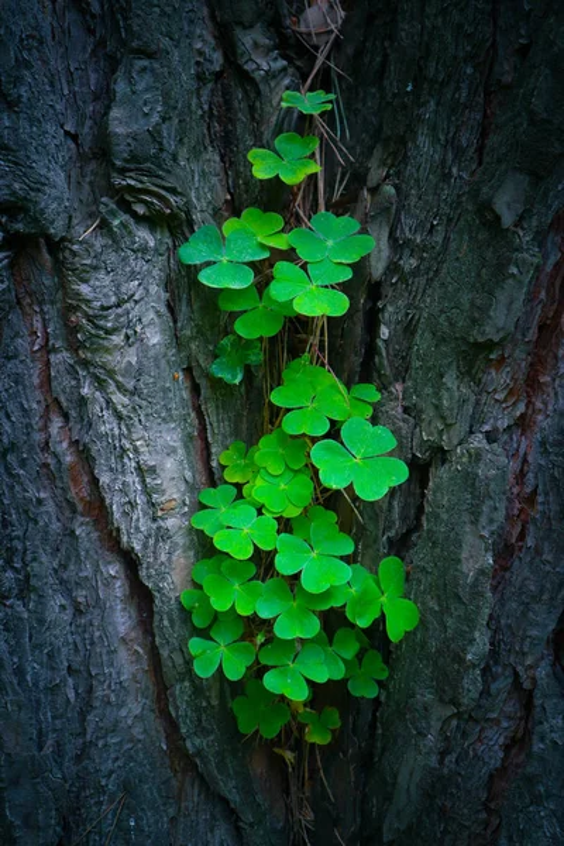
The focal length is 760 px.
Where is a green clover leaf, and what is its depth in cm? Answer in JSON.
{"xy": [360, 460], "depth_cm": 30.3}
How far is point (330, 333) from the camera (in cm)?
32.9
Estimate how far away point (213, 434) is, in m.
0.320
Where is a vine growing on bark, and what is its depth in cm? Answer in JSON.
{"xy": [292, 468], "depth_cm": 31.8}
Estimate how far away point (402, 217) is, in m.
0.303
